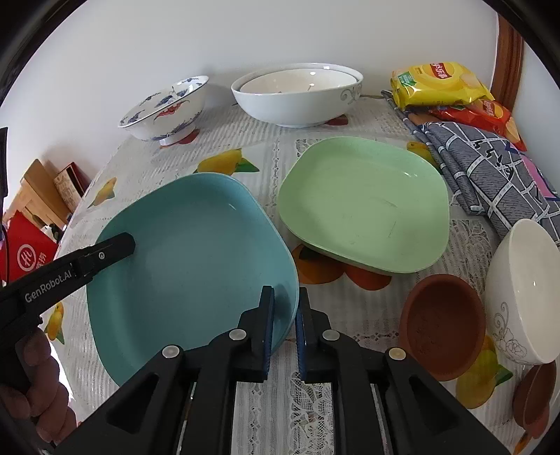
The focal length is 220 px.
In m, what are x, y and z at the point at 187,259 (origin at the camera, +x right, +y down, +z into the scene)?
(-0.075, 0.016, 0.153)

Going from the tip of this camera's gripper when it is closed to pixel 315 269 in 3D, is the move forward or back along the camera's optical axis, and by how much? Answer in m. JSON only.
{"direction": "forward", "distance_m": 0.035}

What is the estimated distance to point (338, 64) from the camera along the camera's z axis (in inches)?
12.30

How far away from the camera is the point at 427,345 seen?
4.55 inches

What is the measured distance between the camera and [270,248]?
13.6cm

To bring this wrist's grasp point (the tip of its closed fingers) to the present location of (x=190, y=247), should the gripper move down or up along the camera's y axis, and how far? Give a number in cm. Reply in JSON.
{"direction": "up", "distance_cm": 3.0}

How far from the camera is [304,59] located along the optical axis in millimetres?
309

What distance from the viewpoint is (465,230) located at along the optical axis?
0.16m

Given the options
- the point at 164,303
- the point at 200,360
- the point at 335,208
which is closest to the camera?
the point at 200,360

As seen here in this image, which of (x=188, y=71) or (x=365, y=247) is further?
(x=188, y=71)

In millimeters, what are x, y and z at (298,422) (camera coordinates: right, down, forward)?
(9, 122, 105)

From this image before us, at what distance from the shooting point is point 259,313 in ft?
0.31

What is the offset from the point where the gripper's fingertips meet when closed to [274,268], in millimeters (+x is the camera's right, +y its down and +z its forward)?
(-7, -18, 2)

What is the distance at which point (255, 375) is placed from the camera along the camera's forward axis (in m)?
0.06

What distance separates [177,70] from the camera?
0.31 m

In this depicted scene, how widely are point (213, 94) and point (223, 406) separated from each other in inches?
19.46

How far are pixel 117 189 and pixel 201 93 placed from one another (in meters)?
0.21

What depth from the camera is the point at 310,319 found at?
0.293 feet

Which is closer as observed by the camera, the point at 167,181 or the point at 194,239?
the point at 194,239

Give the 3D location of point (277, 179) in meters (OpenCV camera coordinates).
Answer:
(-0.008, -0.062, 0.222)

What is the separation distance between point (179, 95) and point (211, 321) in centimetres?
43.6

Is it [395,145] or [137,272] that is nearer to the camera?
[137,272]

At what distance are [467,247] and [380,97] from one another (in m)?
0.34

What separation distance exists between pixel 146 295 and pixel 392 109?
0.44 m

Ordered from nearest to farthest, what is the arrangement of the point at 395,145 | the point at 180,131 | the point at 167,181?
the point at 395,145
the point at 167,181
the point at 180,131

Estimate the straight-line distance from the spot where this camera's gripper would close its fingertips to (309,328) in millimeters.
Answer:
46

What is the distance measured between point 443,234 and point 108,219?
1.285 ft
